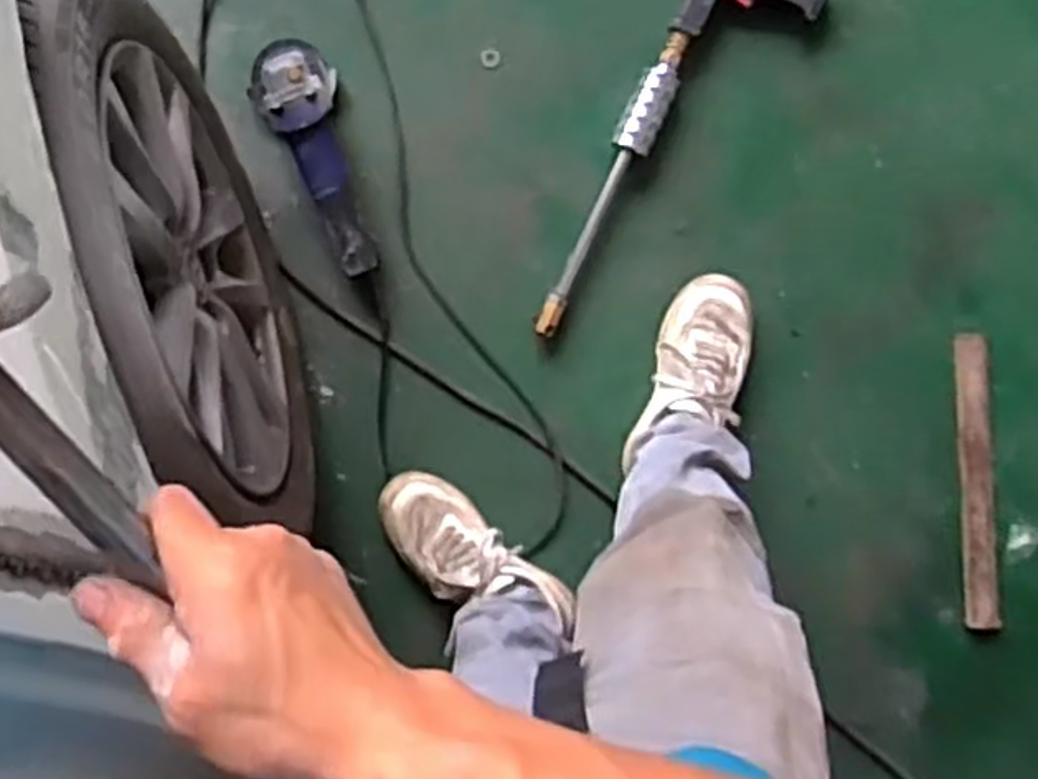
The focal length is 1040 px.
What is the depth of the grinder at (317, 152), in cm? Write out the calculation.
Edge pixels: (261, 50), (378, 269)
Actual size ≈ 28.8 cm
Apparent size = √((378 − 261)² + (269 − 50)²) = 248 px
Depth = focal length × actual size ÷ apparent size = 1040 × 28.8 ÷ 248 = 120.8 cm
